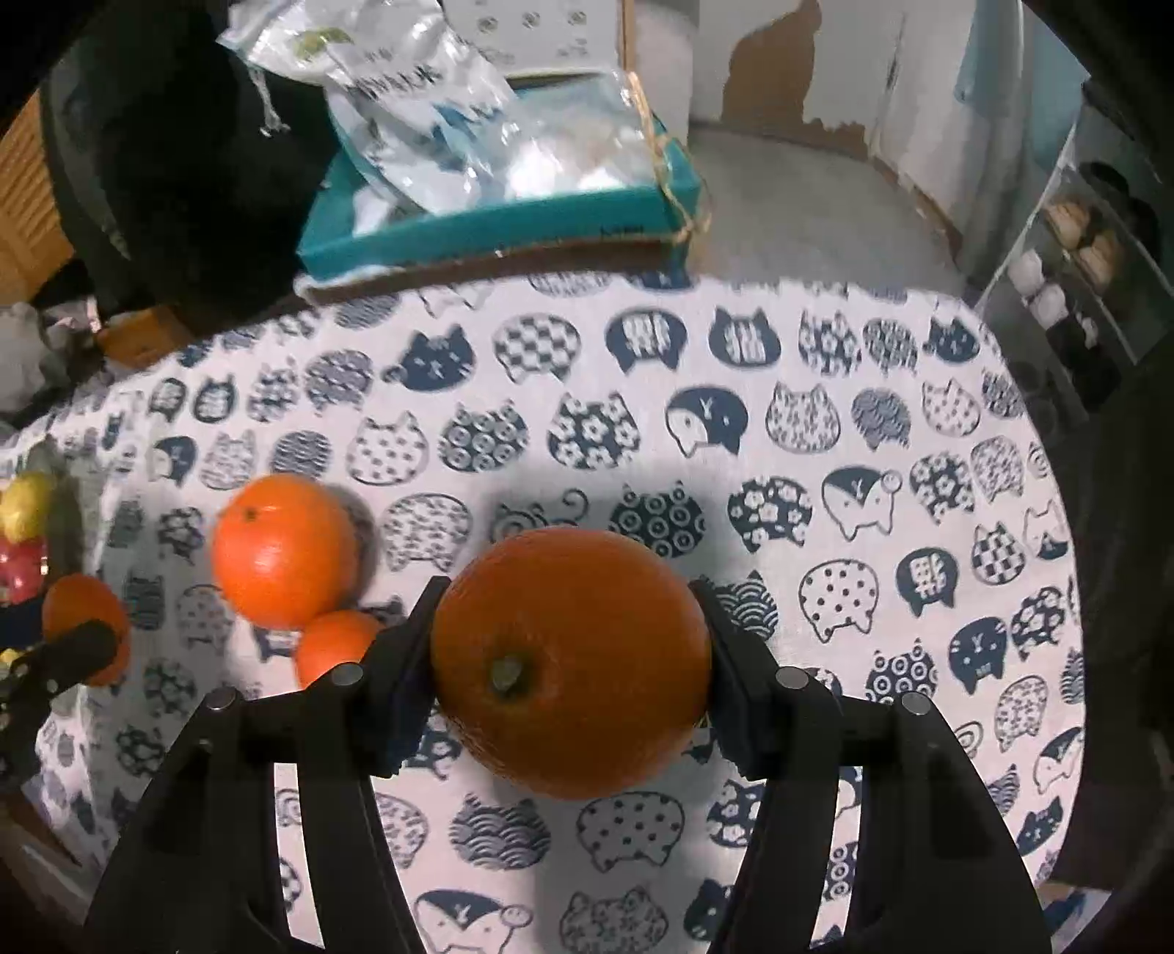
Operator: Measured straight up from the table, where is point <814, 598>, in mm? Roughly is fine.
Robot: 0
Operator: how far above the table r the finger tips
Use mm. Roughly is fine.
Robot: 48
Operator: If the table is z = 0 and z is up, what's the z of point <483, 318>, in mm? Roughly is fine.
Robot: 20
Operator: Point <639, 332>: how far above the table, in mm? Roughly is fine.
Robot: 17
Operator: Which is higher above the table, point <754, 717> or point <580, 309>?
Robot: point <754, 717>
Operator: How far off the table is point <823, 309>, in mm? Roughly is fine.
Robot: 20
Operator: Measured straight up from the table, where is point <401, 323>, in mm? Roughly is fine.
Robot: 21
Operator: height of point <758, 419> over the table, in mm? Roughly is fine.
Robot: 0
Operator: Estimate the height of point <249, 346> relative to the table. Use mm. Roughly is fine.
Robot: 23
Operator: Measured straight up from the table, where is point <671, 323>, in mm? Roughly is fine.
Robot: 19
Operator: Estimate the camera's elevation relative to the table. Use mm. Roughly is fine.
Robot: 181
